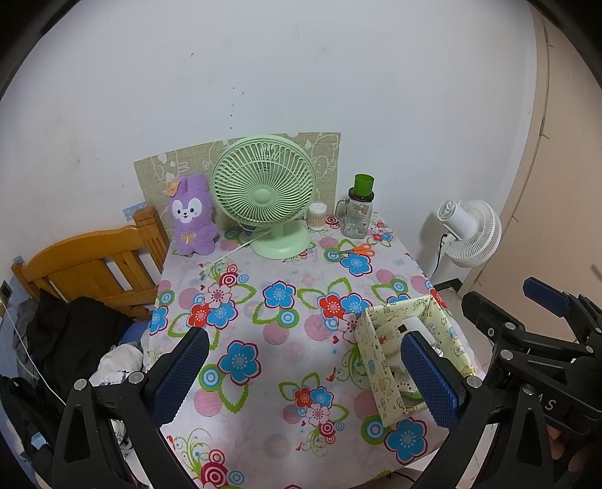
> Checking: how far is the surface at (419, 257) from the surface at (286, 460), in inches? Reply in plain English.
About 42.0in apart.
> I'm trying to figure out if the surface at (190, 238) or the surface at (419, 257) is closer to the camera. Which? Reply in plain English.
Going with the surface at (190, 238).
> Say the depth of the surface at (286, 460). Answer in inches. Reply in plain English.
Maybe 10.7in.
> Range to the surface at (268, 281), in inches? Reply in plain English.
That's 21.8in.
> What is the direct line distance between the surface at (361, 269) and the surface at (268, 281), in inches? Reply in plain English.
Best guess: 9.3in.
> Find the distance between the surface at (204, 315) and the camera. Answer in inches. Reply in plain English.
18.8in from the camera.
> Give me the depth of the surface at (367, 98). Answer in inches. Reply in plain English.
Roughly 20.2in from the viewpoint.
